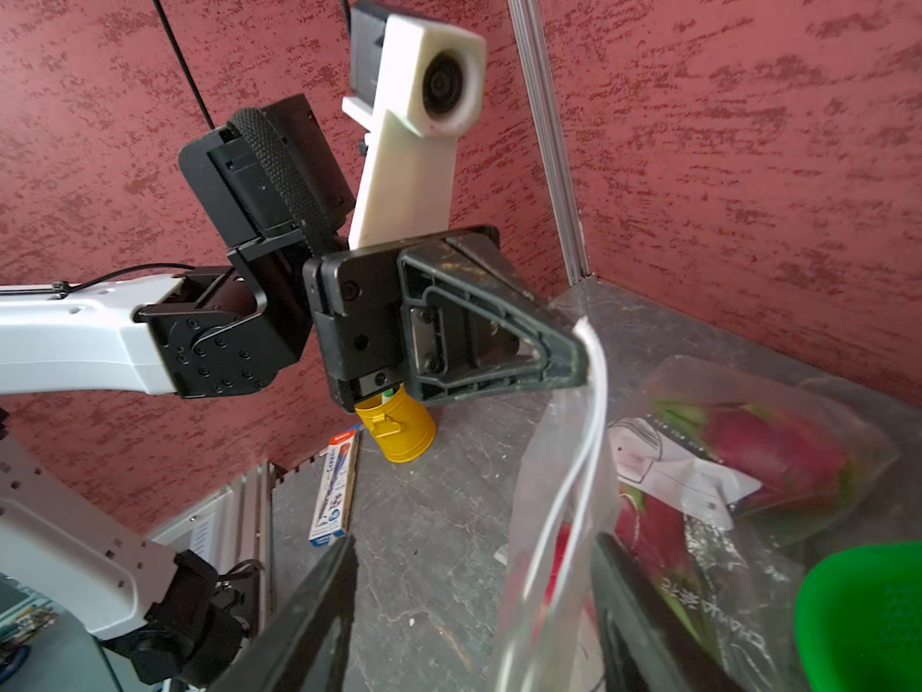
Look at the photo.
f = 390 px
How far is the green perforated basket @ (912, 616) from where the fingertips are?
A. 358 millimetres
B. 133 millimetres
C. 218 millimetres
D. 588 millimetres

A

